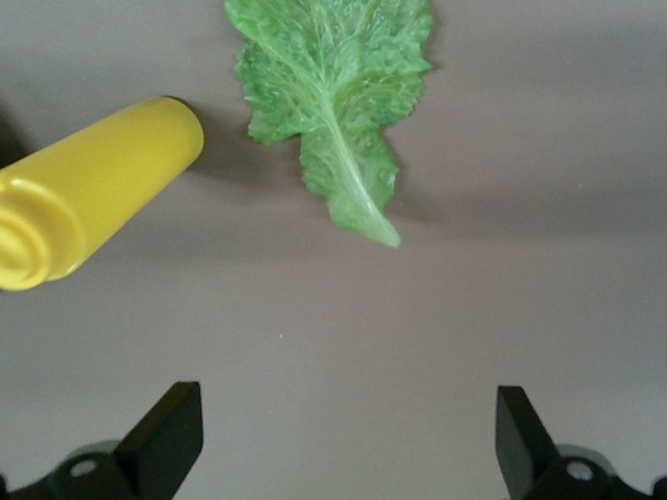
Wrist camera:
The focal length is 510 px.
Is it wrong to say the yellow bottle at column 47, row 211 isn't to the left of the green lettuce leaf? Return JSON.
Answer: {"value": "yes"}
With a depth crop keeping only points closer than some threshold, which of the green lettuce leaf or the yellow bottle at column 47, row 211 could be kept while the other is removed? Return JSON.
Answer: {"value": "the yellow bottle"}
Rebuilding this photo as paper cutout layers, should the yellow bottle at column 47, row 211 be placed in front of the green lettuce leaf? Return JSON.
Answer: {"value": "yes"}
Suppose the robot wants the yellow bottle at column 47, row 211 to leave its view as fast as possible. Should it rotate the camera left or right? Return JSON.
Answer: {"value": "right"}
